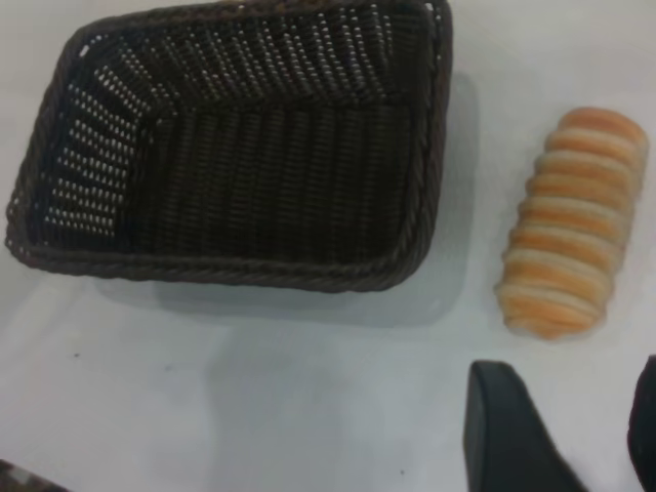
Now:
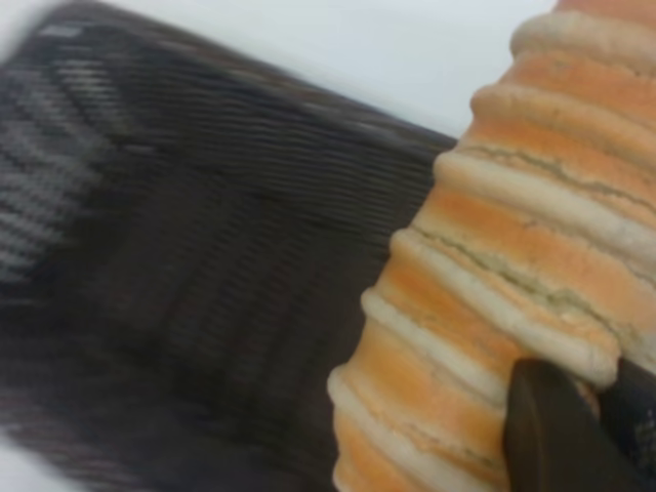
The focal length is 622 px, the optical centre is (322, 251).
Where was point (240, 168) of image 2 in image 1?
[222, 104]
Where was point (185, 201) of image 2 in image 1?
[197, 146]
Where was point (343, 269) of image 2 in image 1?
[319, 135]
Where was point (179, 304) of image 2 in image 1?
[222, 208]
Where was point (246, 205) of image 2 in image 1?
[238, 129]
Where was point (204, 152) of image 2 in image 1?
[195, 106]
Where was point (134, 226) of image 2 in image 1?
[171, 177]
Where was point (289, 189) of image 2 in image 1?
[260, 100]
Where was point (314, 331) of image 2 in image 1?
[317, 181]
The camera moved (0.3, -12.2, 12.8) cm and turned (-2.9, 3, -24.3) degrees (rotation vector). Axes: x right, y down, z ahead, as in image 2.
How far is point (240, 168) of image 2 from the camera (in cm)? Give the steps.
Match in image 1: (222, 104)
Lens distortion: small
With the camera's turn undone = (222, 104) rotated by (2.9, -3, 24.3) degrees = (265, 34)
Shift in y = 34 − 168 = -134 px
Pixels from centre = 34 − 251 = -217 px
Depth = (focal length × move down − pixels from centre × move ahead) ÷ shift = (622 × (-12.2) − (-217) × 12.8) ÷ (-134) = (-7588.4 − (-2777.6)) ÷ (-134) = -4810.8 ÷ (-134) = 35.9 cm
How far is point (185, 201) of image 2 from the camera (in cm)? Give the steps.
Match in image 1: (197, 146)
Lens distortion: small
With the camera's turn undone = (197, 146) rotated by (2.9, -3, 24.3) degrees = (224, 63)
Shift in y = 63 − 201 = -138 px
Pixels from centre = 63 − 251 = -188 px
Depth = (focal length × move down − pixels from centre × move ahead) ÷ shift = (622 × (-12.2) − (-188) × 12.8) ÷ (-138) = (-7588.4 − (-2406.4)) ÷ (-138) = -5182 ÷ (-138) = 37.6 cm
